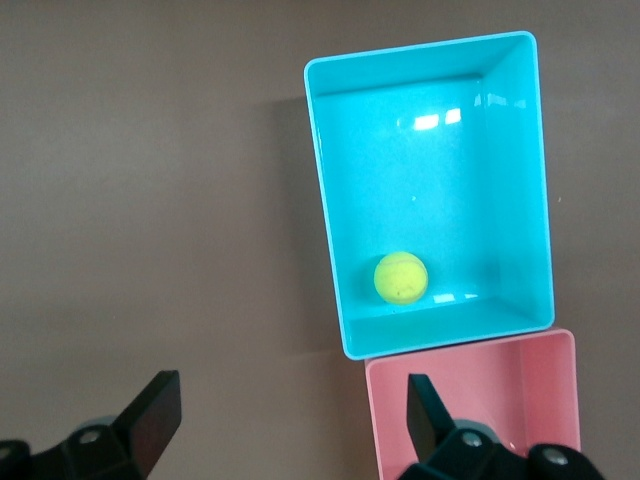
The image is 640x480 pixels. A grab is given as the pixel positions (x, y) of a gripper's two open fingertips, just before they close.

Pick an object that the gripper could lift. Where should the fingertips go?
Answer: [[377, 304], [419, 250]]

